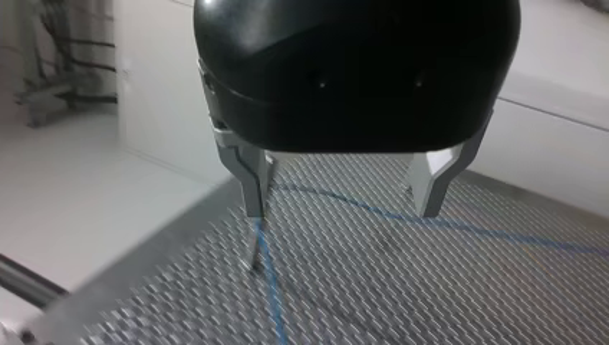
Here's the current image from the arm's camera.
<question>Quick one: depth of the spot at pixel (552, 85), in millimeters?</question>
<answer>Depth: 1349 millimeters.</answer>
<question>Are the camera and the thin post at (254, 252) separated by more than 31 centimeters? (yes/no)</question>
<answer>Yes.</answer>
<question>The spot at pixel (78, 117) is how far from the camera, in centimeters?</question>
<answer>I'd estimate 205.5 centimeters.</answer>
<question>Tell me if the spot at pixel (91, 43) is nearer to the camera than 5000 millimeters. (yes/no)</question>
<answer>Yes.</answer>
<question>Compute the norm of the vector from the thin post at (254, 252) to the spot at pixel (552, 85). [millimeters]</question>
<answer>Somewhere around 1225 millimeters.</answer>
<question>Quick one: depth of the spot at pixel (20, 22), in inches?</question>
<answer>67.9 inches or so.</answer>
